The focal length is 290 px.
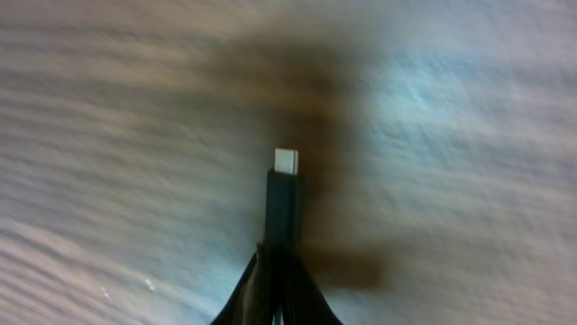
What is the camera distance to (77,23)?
0.311 ft

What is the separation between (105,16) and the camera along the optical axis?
93 millimetres

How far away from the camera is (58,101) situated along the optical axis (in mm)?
100

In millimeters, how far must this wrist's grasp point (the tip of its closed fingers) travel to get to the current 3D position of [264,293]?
28

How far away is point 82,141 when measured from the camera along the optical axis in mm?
101

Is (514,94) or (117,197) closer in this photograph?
(514,94)

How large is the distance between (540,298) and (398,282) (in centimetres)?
4.1

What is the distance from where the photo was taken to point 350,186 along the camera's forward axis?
3.58 inches

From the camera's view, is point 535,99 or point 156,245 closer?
point 535,99

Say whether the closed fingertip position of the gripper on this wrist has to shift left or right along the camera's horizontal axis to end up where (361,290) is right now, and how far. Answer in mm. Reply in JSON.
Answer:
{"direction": "right", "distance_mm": 25}

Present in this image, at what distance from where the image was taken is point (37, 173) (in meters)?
0.106

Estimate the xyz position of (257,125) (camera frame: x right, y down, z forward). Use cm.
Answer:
(-0.9, -1.1, 9.2)

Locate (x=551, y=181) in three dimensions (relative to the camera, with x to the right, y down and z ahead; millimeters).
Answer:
(76, 6, 83)

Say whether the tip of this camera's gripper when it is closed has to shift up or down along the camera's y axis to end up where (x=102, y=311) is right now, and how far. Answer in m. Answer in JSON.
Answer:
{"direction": "down", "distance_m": 0.022}

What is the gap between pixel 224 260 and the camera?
100 millimetres

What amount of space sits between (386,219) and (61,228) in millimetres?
116

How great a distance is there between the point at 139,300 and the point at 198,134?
6.7 cm

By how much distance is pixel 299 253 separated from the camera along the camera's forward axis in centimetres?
9.6

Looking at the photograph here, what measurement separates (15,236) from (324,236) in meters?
0.117

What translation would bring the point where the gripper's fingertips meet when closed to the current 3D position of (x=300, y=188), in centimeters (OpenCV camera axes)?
(0.5, -2.7, -0.4)

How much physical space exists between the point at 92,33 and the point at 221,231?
0.077 metres

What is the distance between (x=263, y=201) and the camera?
0.313 feet

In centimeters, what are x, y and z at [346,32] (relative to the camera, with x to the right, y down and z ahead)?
(1.7, -3.7, 8.4)
